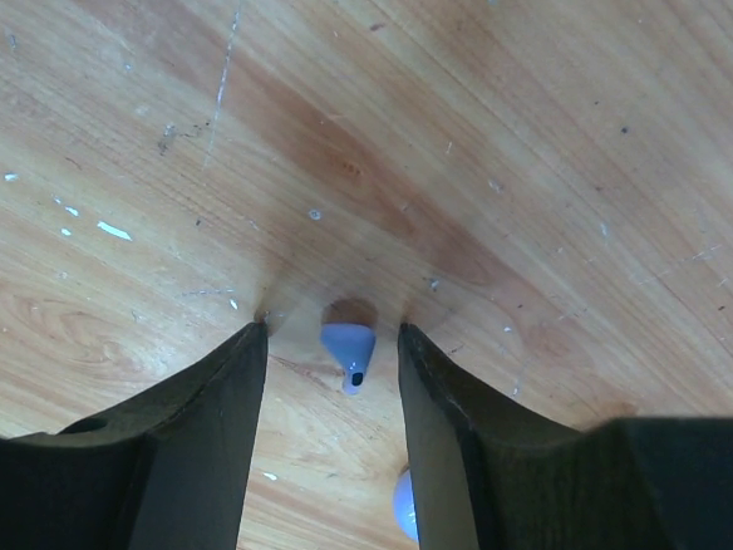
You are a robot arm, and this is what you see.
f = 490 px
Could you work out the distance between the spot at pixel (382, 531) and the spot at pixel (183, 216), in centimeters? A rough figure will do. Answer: 19 cm
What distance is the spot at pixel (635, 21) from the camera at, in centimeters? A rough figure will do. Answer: 10 cm
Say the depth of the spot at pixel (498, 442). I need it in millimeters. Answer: 62 mm
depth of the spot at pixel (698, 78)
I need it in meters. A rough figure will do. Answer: 0.10 m
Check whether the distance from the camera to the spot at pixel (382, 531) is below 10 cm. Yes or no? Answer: No
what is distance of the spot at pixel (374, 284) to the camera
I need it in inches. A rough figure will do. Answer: 5 in
